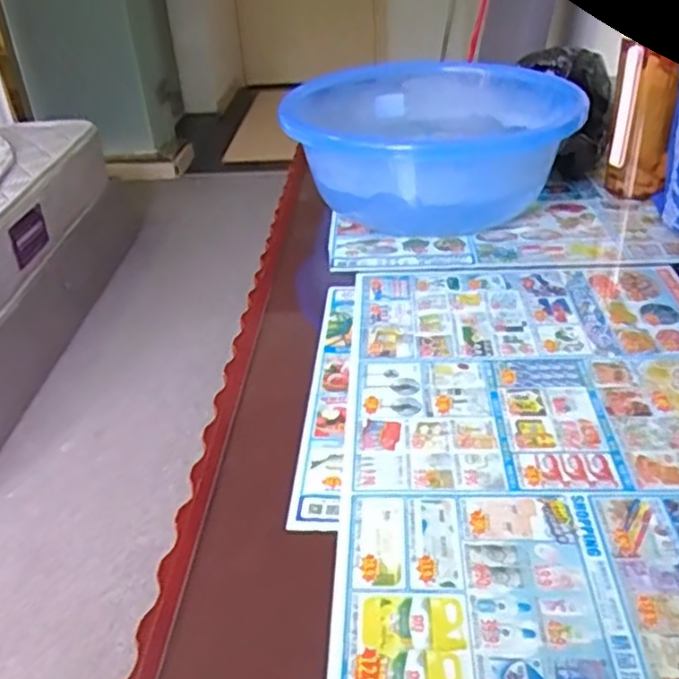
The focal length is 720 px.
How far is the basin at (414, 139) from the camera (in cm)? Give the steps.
Endpoints: (277, 119), (587, 119)
True span ≈ 35.9 cm
Span in the image = 587 - 277 = 310 px
Depth = focal length * true span / span in the image = 720 * 35.9 / 310 = 83.4 cm
